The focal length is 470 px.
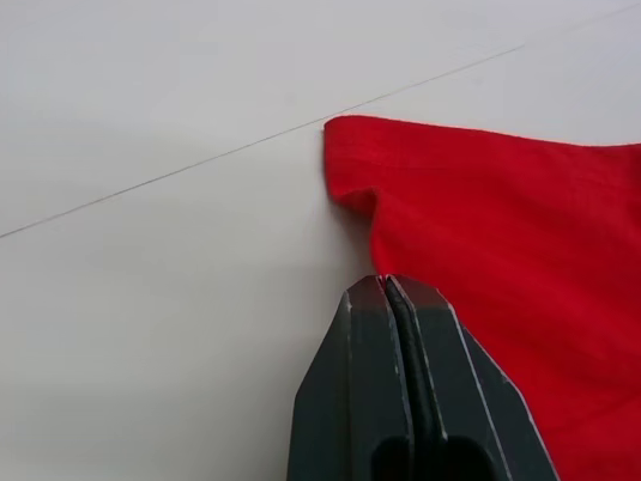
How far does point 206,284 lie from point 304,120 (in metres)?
0.070

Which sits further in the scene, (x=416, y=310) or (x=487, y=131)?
(x=487, y=131)

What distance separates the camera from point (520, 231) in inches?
5.12

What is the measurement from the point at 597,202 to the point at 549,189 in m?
0.015

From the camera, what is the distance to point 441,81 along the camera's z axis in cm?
18.4

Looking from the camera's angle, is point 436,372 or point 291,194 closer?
point 436,372

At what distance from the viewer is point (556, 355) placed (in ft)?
0.342

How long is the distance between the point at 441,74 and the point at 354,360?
6.18 inches

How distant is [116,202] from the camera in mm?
139

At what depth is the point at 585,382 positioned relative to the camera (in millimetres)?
102

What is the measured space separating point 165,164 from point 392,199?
2.84 inches

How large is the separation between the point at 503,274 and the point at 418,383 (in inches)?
2.58

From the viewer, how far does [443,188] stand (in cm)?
13.5

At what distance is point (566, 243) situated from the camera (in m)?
0.129

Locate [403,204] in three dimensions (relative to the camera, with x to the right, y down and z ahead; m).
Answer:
(0.022, -0.010, 0.127)

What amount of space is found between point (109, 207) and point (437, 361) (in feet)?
0.363

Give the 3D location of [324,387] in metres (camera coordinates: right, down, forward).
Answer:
(0.000, 0.019, 0.062)

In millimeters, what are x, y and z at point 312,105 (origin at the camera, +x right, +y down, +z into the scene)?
(-3, -47, 167)

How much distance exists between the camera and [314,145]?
0.153m

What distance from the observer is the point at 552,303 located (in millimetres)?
113

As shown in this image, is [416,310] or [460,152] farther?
[460,152]
